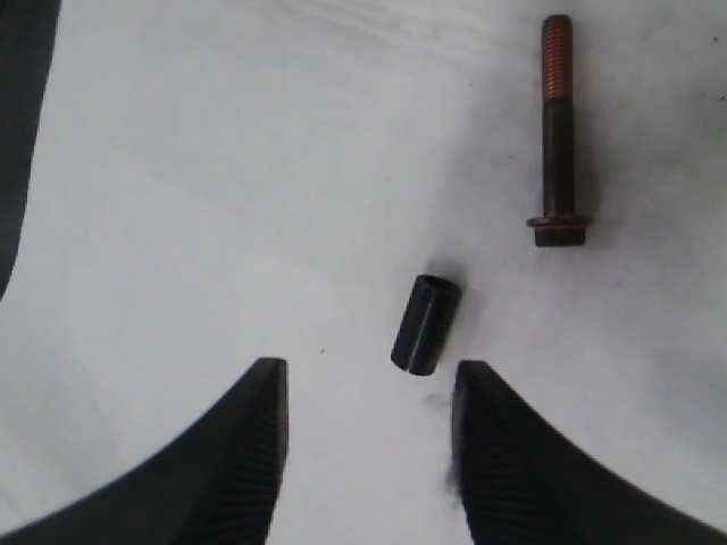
Prompt: What's the camera depth reading for the sleeve near (427, 324)? Measure in centimetres.
Response: 20.1cm

Prompt: What's the camera depth reading for the spot at (498, 95)? Measure in centimetres.
Response: 19.5cm

Prompt: What's the camera depth reading for the spot at (599, 123)? Measure in centimetres.
Response: 18.0cm

Prompt: What's the camera depth reading for the spot at (683, 336)? Measure in centimetres.
Response: 17.3cm

Prompt: What's the camera depth reading for the spot at (468, 286)? Measure in centimetres.
Response: 20.5cm

Prompt: What's the camera depth reading for the spot at (403, 500)? Measure in centimetres.
Response: 22.5cm

Prompt: Estimate the distance between the camera and the spot at (695, 396). Measure in centimetres.
Response: 17.3cm

